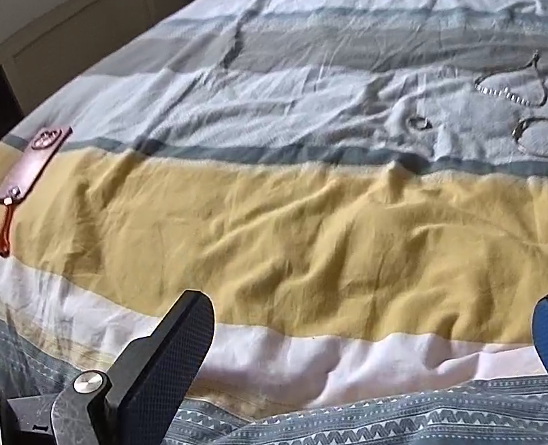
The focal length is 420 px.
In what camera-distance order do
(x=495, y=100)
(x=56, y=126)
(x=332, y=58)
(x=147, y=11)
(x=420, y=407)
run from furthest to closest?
(x=147, y=11) > (x=56, y=126) > (x=332, y=58) > (x=495, y=100) > (x=420, y=407)

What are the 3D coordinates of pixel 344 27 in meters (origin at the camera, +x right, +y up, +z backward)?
(0.106, 0.320, -0.631)

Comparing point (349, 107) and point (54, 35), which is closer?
point (349, 107)

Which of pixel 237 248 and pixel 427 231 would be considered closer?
pixel 427 231

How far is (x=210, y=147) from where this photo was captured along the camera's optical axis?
0.454m

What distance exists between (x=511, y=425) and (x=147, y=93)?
596mm

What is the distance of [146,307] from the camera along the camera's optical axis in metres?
0.336

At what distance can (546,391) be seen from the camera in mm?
173

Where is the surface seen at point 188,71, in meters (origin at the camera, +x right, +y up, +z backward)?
(-0.141, 0.226, -0.612)

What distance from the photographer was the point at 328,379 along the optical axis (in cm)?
25.7

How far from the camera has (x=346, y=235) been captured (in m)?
0.322

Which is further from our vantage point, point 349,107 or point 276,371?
point 349,107

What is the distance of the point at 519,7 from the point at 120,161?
2.335 ft

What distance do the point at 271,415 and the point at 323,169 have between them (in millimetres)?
228

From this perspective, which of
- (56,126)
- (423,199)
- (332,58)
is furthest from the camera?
(56,126)

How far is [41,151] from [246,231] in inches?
16.55

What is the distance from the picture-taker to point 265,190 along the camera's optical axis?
39.1 centimetres

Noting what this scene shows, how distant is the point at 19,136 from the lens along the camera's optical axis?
61.5 centimetres

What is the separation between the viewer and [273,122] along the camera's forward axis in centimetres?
46.3

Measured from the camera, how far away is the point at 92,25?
1.329m

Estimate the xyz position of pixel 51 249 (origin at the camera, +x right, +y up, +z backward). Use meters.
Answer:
(-0.231, -0.032, -0.387)

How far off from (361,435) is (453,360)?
3.17 inches

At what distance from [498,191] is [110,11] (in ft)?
5.142
